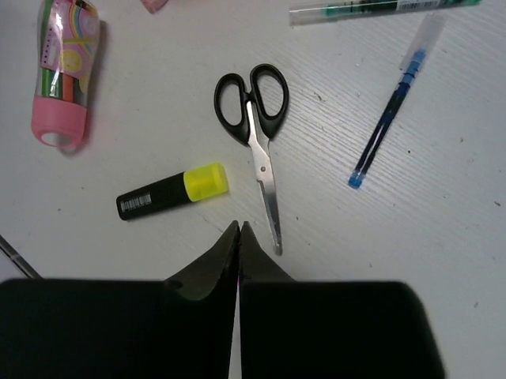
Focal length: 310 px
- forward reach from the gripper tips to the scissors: 13 centimeters
